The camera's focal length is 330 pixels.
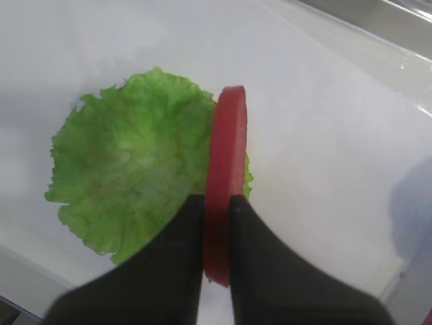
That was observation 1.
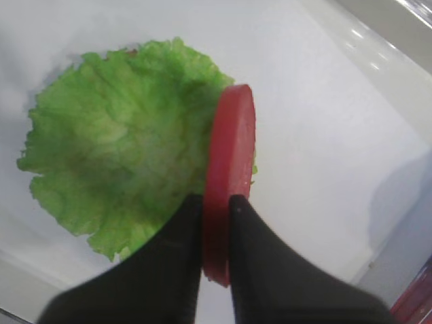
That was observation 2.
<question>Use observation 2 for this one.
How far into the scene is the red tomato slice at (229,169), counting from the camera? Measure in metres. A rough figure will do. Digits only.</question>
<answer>0.10</answer>
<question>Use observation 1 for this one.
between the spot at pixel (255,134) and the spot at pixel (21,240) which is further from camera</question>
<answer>spot at pixel (21,240)</answer>
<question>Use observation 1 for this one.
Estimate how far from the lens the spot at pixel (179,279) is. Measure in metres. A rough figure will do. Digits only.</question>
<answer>0.06</answer>
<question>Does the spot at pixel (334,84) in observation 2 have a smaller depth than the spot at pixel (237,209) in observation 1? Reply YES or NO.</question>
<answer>NO</answer>
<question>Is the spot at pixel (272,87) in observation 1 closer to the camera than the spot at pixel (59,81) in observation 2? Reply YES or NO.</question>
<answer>NO</answer>
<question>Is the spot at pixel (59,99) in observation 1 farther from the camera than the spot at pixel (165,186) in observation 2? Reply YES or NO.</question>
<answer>YES</answer>
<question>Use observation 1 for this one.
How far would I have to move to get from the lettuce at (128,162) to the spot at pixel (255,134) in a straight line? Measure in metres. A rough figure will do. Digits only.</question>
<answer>0.08</answer>
